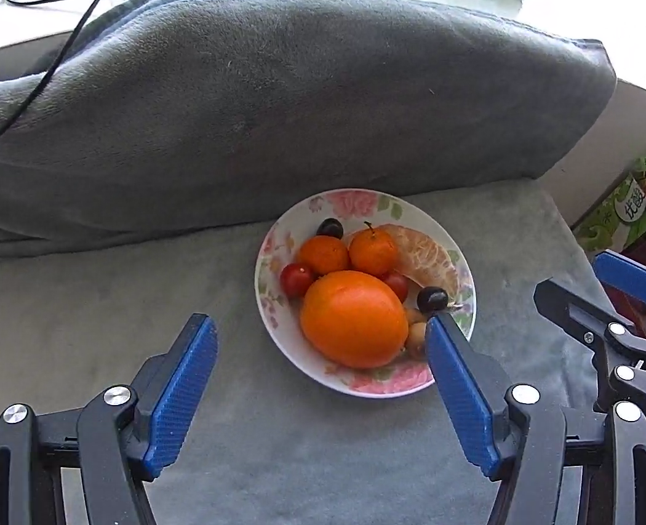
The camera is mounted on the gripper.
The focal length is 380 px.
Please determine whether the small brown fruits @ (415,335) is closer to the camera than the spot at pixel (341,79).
No.
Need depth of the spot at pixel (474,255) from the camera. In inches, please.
14.1 in.
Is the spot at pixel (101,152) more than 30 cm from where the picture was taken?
No.
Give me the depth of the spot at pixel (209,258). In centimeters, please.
30.3 cm.
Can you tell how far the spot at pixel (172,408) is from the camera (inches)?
3.2 in.
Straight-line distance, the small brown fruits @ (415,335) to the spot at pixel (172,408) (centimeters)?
20.8 cm.
